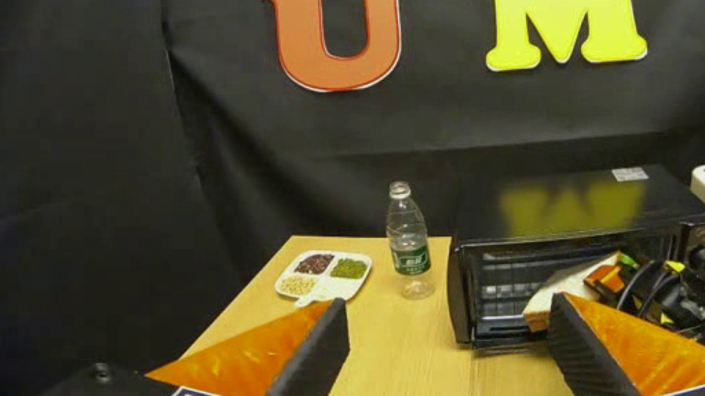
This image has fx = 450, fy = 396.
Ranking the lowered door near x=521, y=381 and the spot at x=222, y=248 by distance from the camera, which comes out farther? The spot at x=222, y=248.
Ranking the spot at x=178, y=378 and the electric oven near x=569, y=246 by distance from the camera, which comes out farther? The electric oven near x=569, y=246.
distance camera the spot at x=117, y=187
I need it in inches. 31.1 inches.
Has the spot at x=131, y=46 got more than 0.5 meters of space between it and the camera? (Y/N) Y.
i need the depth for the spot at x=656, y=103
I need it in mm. 667 millimeters.
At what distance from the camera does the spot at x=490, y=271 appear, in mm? 603 millimeters.
